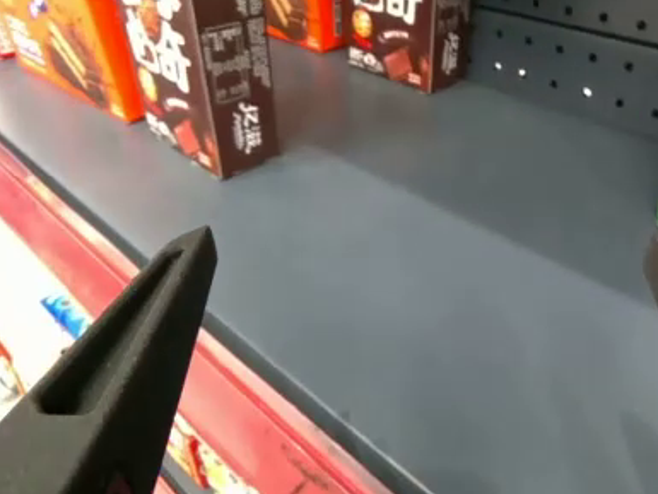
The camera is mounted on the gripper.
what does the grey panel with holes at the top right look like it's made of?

It looks like painted perforated metal.

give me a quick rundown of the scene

The camera looks down at a grey store shelf with a red front edge, with brown and orange snack boxes standing toward the top. Much of the shelf surface is empty, and a black gripper finger pokes in at the lower left. Some blurry colourful packages are visible below the red edge.

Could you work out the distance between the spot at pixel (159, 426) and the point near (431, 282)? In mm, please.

170 mm.

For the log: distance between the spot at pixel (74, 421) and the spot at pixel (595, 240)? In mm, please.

246 mm.

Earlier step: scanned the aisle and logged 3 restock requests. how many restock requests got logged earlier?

3 restock requests

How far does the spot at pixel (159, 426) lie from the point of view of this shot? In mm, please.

96 mm.

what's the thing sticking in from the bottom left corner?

It's a black, wedge-shaped gripper finger with a hollow in its side.

